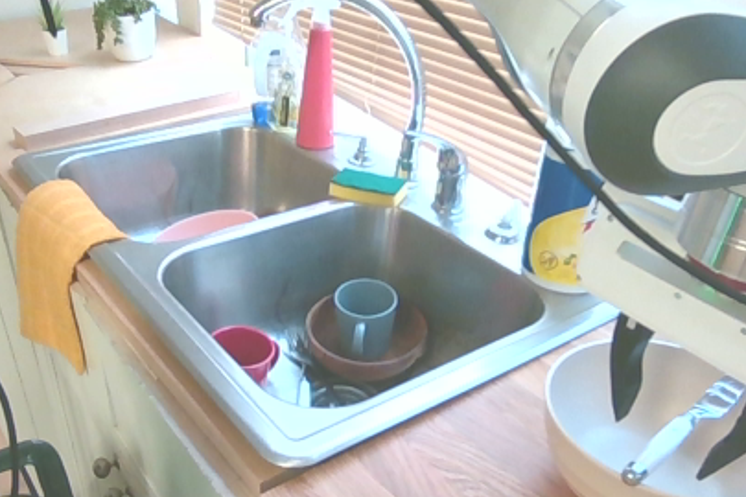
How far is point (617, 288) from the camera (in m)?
0.492
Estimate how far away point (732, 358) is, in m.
0.440
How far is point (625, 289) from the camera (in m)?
0.487
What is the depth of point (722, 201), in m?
0.383
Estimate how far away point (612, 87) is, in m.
0.318
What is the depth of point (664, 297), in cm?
46.4
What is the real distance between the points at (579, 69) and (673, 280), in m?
0.183
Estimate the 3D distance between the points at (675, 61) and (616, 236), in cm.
18.9
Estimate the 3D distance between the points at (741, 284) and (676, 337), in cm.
6.7
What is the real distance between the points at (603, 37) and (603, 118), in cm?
3.7
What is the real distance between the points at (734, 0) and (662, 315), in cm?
21.5
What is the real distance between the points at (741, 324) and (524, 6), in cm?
22.4
